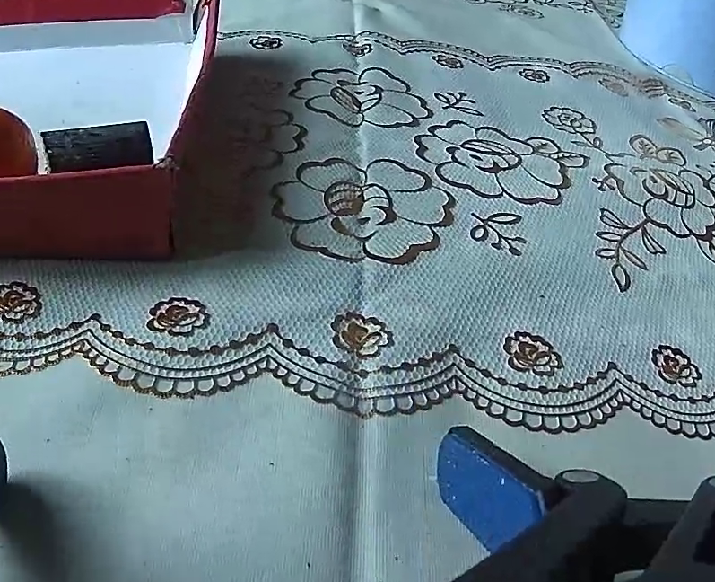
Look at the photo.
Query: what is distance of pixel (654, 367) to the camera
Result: 197 millimetres.
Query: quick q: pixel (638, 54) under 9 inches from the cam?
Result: No.
